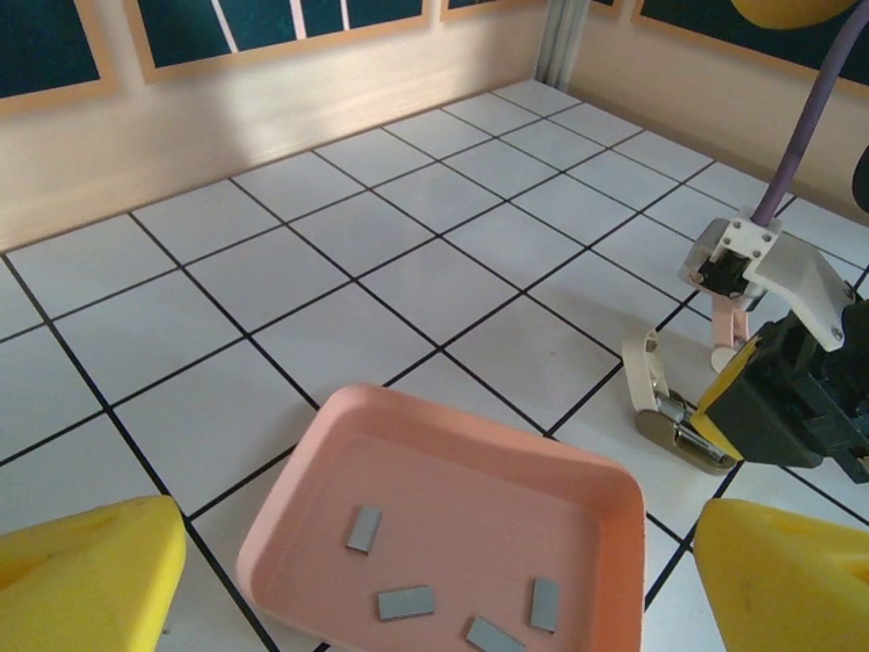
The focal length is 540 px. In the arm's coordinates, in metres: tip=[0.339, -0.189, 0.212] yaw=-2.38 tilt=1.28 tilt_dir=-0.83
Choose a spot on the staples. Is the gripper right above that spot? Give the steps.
Staples: pixel (406, 602)
Where the gripper would land: below the image
Offset right in the image ≈ 0.003 m
Offset up in the image ≈ 0.057 m
Image right, in the arm's axes = (cos(yaw), sin(yaw)) = (cos(-2.38), sin(-2.38)) = (-0.724, -0.690)
Image up, in the arm's axes = (-sin(yaw), cos(yaw)) = (0.690, -0.724)
Move = offset right × image right + offset up × image up = 0.003 × (-0.724, -0.690) + 0.057 × (0.690, -0.724) = (0.037, -0.043) m
New position = tip + move = (0.339, -0.189) + (0.037, -0.043) = (0.376, -0.232) m
Distance to move = √(0.037² + (-0.043)²) = 0.057 m
Lined up (within 0.02 m)? 0.057 ≥ 0.02, so no
